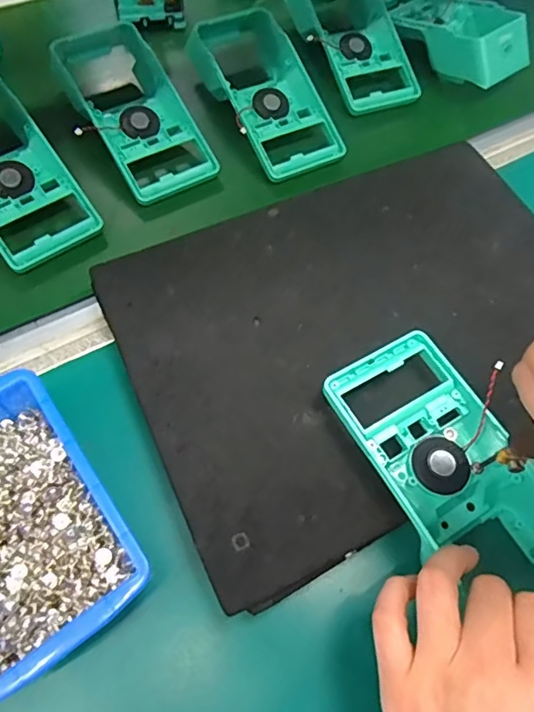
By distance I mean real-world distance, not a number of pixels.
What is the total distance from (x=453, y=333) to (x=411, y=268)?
0.207 feet

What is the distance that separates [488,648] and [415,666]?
0.033 m

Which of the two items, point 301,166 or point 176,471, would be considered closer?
point 176,471

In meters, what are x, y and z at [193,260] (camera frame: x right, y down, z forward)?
(-0.054, -0.070, 0.368)

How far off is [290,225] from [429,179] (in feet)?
0.426

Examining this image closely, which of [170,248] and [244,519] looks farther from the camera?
[170,248]

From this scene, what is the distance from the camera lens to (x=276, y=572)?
27.7 centimetres

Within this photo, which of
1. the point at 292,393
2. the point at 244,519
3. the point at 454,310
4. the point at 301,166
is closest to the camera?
the point at 244,519

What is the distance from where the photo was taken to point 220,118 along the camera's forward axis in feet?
1.639

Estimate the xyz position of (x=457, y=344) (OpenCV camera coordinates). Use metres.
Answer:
(0.131, -0.008, 0.346)

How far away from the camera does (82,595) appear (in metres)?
0.269

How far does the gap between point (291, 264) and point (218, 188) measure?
125 mm

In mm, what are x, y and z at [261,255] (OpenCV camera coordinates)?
(-4, -75, 376)

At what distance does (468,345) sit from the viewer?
1.132ft

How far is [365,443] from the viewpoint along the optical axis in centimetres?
29.6

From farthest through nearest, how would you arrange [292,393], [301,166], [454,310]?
1. [301,166]
2. [454,310]
3. [292,393]

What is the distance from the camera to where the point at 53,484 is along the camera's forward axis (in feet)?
0.966

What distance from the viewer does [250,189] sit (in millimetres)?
449

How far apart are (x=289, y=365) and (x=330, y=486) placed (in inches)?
3.25

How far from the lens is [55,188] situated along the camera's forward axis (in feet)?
1.344

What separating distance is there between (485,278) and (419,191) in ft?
0.302

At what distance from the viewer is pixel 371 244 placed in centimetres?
38.8

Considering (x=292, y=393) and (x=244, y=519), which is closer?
(x=244, y=519)
